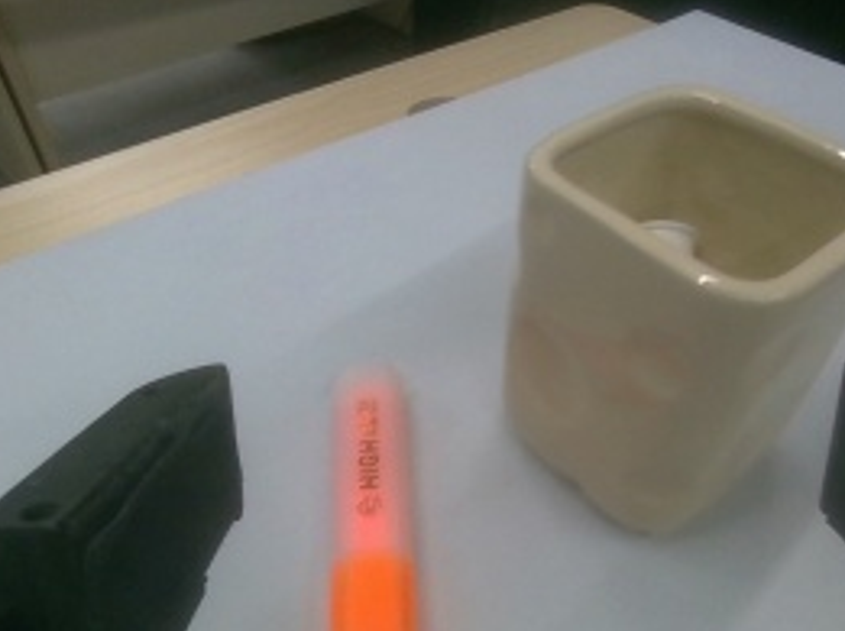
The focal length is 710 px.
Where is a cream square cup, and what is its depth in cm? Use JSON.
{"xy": [687, 296], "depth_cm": 15.6}
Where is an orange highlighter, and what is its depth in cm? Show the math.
Position in the image: (373, 535)
Endpoints: (338, 545), (412, 545)
Size in pixels = 412 - 338 = 74 px
Physical size ~ 2.2 cm
Distance from the camera = focal length * physical size / size in pixels = 710 * 2.2 / 74 = 21.1 cm
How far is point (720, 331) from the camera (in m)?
0.157
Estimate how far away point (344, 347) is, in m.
0.282
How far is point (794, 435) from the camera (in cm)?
26.0
